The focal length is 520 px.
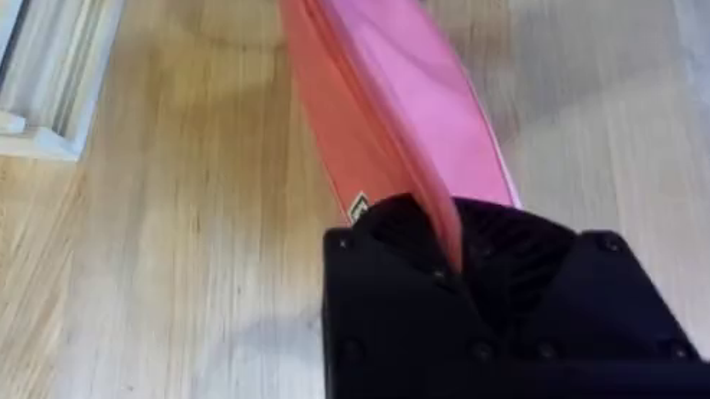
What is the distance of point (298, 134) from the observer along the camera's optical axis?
12.89 inches

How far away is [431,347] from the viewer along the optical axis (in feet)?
0.343

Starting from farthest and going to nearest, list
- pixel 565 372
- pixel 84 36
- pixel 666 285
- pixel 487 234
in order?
pixel 84 36, pixel 666 285, pixel 487 234, pixel 565 372

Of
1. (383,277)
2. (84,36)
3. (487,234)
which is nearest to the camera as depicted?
(383,277)

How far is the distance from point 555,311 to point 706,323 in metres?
0.210

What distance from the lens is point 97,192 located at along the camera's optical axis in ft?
1.089

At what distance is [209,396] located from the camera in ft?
0.952

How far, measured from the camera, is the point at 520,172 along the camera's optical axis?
307 millimetres

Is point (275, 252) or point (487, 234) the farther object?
point (275, 252)

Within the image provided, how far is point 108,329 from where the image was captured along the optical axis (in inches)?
12.05

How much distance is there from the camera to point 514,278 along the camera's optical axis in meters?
0.133

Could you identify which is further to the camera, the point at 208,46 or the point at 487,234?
the point at 208,46

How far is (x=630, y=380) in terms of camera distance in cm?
9.3

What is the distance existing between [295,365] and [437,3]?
0.241 metres

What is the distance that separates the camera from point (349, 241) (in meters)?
0.139

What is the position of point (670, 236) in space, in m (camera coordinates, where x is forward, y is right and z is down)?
(0.289, 0.164, 0.019)

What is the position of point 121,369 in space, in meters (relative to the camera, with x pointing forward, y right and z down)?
(0.299, -0.136, 0.099)

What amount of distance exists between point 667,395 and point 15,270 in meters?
0.356

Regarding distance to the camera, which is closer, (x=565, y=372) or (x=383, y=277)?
(x=565, y=372)

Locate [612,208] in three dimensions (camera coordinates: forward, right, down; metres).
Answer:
(0.296, 0.139, 0.004)

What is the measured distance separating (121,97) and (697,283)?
14.14 inches

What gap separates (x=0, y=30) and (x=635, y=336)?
35.9cm

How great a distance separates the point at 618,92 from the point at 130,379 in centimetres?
32.7
